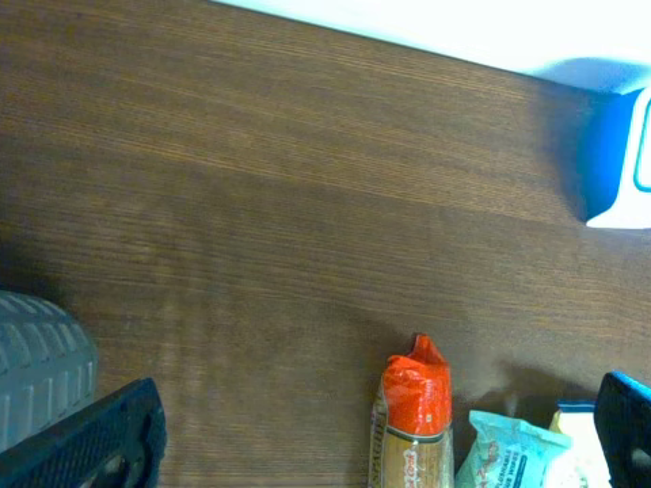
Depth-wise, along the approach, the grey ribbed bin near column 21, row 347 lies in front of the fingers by 11 cm.
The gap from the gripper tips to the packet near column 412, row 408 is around 25 cm.
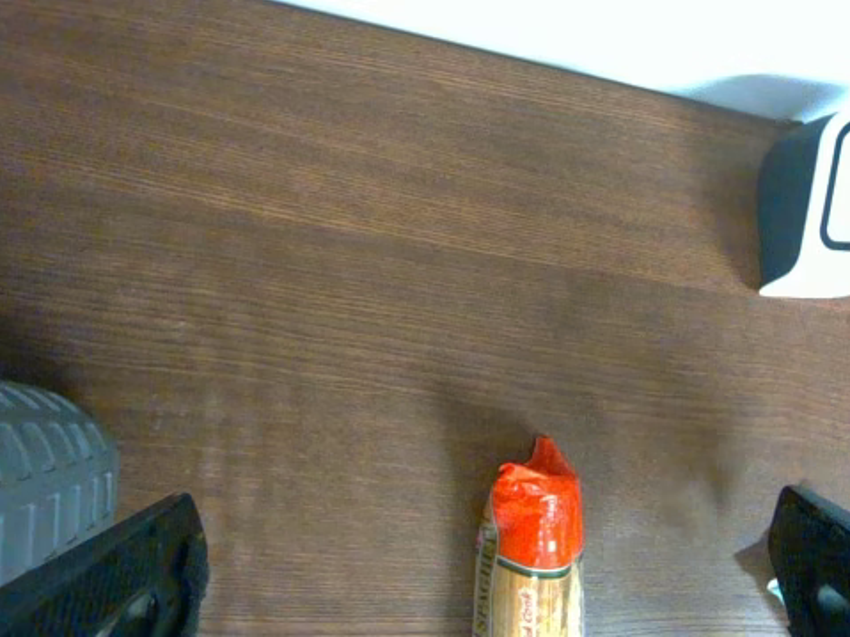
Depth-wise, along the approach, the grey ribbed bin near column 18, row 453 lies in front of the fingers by 11 cm.
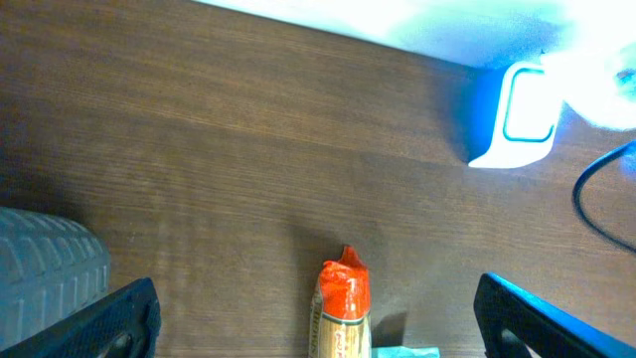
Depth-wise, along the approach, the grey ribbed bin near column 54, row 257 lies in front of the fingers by 11 cm.
